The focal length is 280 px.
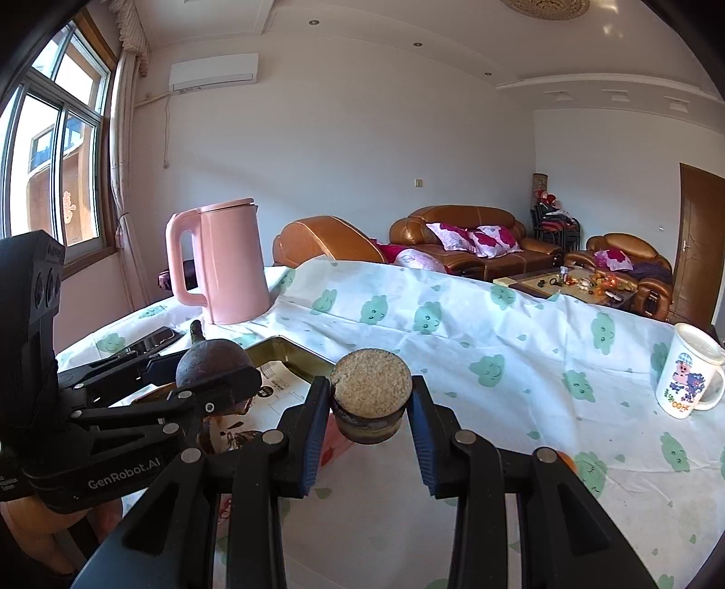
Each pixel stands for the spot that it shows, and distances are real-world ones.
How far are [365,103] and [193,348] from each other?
299.9 centimetres

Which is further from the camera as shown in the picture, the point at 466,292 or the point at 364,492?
the point at 466,292

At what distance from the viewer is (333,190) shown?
8.035 feet

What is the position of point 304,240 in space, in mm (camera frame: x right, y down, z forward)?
(-348, -404, 1503)

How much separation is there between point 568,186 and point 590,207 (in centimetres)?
49.6

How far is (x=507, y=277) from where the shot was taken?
225.5 centimetres

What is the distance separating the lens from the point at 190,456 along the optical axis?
5.9 centimetres

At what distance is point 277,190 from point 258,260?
2091 millimetres

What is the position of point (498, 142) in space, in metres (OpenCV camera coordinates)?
(1.882, -2.414, 3.102)

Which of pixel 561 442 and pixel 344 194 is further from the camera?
pixel 344 194

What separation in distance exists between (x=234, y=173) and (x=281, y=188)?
17.97 inches

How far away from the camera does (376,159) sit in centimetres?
251.8

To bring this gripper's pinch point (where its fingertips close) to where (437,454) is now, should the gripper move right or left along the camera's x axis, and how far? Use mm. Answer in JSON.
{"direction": "right", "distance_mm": 18}

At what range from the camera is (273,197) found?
2.22m

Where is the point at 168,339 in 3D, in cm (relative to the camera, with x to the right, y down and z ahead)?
(-33.8, 4.6, 38.7)

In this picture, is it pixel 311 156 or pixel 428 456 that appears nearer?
pixel 428 456

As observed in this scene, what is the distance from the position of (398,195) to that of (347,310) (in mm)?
2622

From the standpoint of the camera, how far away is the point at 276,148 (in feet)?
6.79

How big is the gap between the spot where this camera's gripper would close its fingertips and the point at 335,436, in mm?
99

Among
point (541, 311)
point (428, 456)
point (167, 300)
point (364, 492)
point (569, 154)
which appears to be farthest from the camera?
point (569, 154)

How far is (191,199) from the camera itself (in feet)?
6.16

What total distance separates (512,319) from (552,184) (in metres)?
4.66

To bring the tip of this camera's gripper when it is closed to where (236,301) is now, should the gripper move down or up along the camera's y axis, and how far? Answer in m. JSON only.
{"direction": "up", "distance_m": 0.056}

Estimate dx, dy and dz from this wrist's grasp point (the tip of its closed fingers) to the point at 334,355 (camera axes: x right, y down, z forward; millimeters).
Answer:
(-42, 19, 220)

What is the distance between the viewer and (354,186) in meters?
2.52

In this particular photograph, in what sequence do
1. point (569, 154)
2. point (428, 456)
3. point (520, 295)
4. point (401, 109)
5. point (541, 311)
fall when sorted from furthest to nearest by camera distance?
point (569, 154)
point (401, 109)
point (520, 295)
point (541, 311)
point (428, 456)

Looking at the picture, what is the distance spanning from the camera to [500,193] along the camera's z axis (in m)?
3.38
